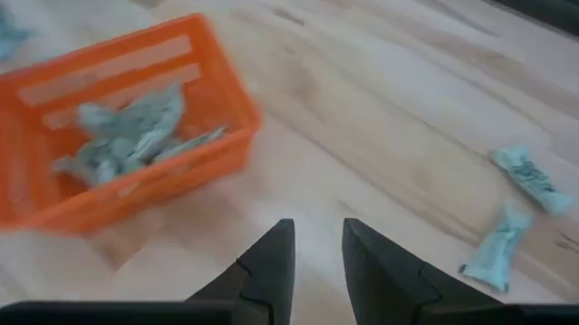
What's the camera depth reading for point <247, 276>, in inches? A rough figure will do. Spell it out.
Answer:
three inches
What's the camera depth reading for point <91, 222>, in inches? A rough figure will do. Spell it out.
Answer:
nine inches
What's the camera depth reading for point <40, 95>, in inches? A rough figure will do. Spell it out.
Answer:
nine inches
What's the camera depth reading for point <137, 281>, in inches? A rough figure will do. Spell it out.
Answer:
eight inches
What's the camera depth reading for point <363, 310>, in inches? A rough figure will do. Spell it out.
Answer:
three inches
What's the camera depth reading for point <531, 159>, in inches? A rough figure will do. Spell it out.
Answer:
ten inches
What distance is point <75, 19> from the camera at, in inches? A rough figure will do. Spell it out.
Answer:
thirteen inches
